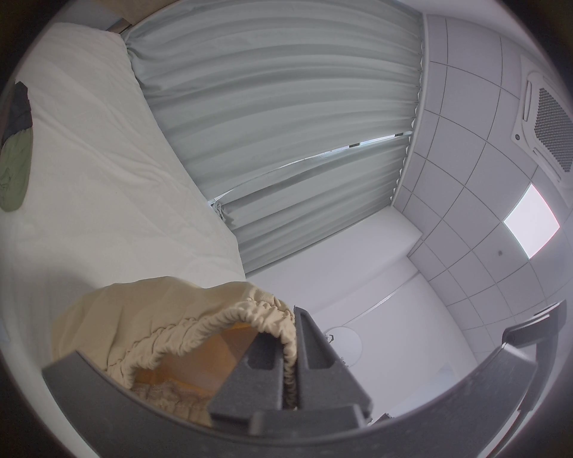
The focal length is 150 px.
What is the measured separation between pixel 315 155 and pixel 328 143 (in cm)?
15.6

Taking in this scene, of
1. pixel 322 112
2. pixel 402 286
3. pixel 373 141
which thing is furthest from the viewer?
pixel 402 286

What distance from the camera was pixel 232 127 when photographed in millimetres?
908

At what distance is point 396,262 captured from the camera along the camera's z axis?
2495 millimetres

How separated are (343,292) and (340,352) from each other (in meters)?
0.95

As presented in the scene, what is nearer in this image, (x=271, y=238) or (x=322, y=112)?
(x=322, y=112)

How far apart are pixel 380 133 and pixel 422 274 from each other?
2.65 meters

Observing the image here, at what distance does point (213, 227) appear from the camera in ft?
3.62

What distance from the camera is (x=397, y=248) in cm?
211.1

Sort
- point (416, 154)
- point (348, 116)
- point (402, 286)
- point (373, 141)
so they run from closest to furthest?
1. point (348, 116)
2. point (373, 141)
3. point (416, 154)
4. point (402, 286)

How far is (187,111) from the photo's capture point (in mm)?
723

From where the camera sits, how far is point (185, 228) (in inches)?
26.66

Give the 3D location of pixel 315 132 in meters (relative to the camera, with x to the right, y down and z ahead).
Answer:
(0.242, -0.806, 1.152)

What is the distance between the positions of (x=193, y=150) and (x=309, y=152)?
0.94 metres

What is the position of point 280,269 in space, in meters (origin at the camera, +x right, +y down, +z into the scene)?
(-0.085, 0.585, 2.187)

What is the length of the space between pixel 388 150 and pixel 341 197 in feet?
2.81

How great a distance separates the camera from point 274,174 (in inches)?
51.06

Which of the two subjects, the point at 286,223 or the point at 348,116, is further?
the point at 286,223

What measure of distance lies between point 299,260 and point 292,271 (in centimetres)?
19.6

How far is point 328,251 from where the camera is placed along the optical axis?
224.7 centimetres

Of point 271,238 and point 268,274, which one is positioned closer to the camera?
point 271,238

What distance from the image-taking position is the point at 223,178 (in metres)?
1.16

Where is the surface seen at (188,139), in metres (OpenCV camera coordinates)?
(-0.664, -0.609, 0.850)
